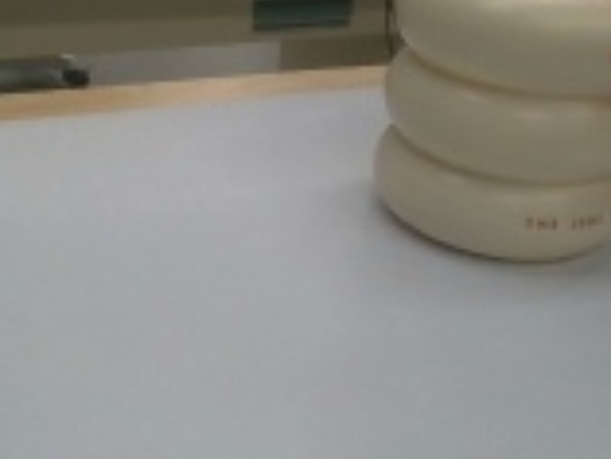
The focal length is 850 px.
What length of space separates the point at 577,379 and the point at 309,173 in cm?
16.2

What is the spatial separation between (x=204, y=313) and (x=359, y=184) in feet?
0.414

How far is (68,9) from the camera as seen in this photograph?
142.4 cm

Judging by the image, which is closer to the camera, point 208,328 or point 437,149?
point 208,328

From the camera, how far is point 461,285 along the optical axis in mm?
307

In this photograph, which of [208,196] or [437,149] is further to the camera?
[208,196]

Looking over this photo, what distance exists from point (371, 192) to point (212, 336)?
0.429 ft

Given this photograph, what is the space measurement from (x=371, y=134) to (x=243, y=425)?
0.766 ft

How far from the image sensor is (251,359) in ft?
0.837

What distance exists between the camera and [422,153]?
0.323 metres

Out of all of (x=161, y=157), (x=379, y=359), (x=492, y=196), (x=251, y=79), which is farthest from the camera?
(x=251, y=79)

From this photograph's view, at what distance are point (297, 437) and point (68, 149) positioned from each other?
21.1cm

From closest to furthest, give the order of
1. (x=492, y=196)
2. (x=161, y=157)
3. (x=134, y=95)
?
(x=492, y=196) < (x=161, y=157) < (x=134, y=95)

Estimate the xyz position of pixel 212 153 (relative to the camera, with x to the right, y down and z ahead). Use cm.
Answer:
(-4.4, -3.5, 39.1)

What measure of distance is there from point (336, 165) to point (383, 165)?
0.055m

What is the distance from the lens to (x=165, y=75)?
5.140 feet

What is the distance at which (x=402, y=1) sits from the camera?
313 millimetres

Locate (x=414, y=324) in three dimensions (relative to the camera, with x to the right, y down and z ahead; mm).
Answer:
(35, 32, 280)

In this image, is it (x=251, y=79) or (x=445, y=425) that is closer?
(x=445, y=425)

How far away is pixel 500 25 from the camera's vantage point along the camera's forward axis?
0.937 ft

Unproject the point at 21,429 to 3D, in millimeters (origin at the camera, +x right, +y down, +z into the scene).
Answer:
(-75, 53, 217)

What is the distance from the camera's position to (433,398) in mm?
246

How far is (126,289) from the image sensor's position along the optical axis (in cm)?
28.2
